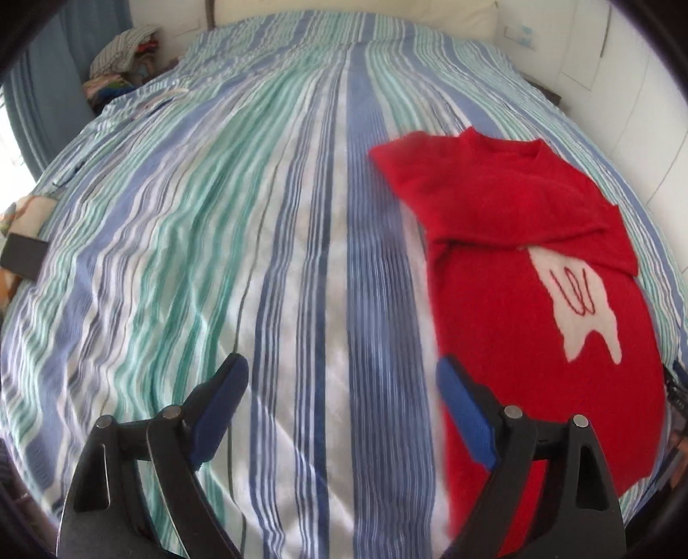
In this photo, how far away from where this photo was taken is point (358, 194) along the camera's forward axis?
0.777 ft

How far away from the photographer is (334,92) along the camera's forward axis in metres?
0.381

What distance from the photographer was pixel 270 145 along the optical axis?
281 millimetres

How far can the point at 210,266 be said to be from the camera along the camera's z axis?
193 mm

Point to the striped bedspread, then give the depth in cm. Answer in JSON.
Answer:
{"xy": [215, 258], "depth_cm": 19.7}

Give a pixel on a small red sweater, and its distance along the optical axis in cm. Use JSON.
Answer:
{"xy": [529, 267], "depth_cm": 19.4}

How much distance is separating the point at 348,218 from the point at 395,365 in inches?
5.00

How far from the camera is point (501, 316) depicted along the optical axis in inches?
6.75

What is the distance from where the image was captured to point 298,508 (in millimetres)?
111

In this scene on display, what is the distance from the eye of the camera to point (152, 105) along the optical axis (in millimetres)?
475

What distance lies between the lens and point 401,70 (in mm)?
528

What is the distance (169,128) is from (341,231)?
1.368 ft

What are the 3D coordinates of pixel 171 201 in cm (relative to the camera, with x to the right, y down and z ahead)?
(-17.9, -8.9, 23.1)

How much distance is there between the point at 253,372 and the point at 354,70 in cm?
69.2

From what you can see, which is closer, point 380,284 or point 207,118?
point 380,284

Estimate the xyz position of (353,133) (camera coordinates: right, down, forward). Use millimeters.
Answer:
(17, -189, 293)

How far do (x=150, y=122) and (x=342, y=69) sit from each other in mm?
474

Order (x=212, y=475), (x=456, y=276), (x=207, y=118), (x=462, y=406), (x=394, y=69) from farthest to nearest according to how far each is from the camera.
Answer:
1. (x=394, y=69)
2. (x=207, y=118)
3. (x=456, y=276)
4. (x=212, y=475)
5. (x=462, y=406)

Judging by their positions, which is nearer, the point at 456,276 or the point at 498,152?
the point at 456,276
